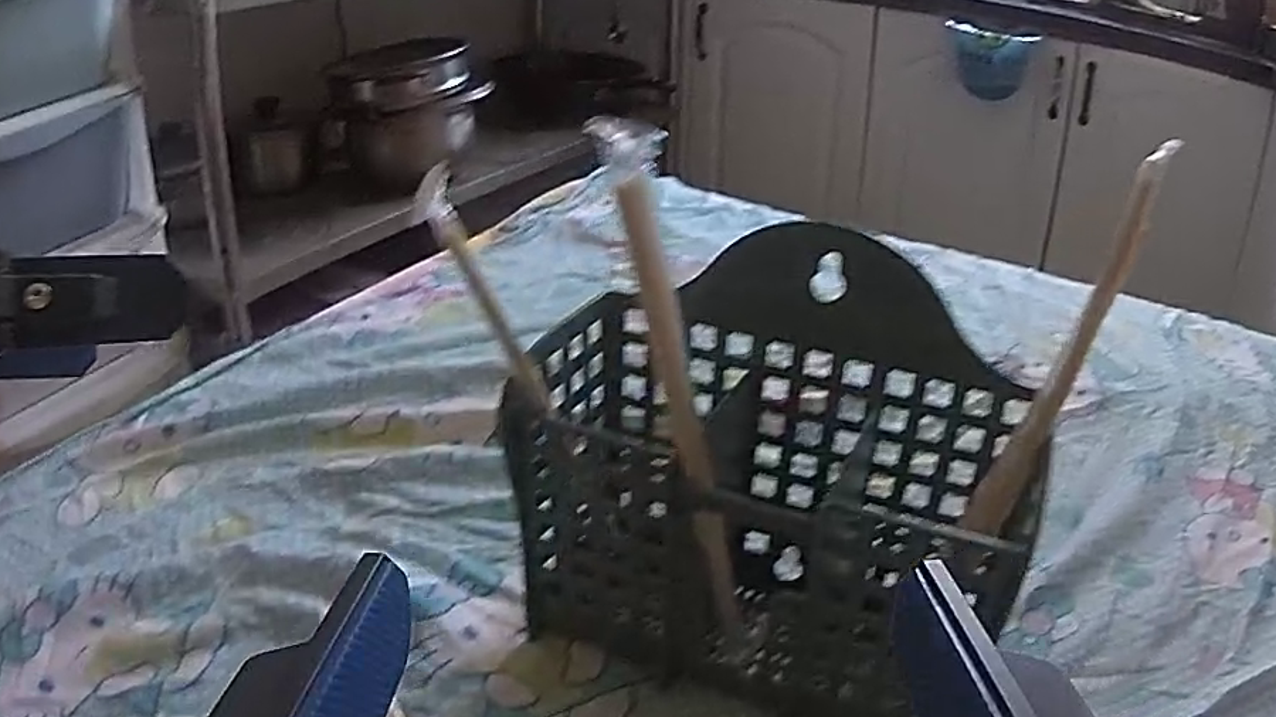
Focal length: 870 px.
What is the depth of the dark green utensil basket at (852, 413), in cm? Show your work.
Actual size: about 17.2 cm
Opposite edges: (698, 677), (851, 231)
Size in pixels = sqrt((851 - 698)^2 + (677 - 231)^2) = 472 px
Depth = focal length * actual size / size in pixels = 870 * 17.2 / 472 = 31.7 cm
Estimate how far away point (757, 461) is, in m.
0.341
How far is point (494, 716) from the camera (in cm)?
29.6
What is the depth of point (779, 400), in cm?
32.7
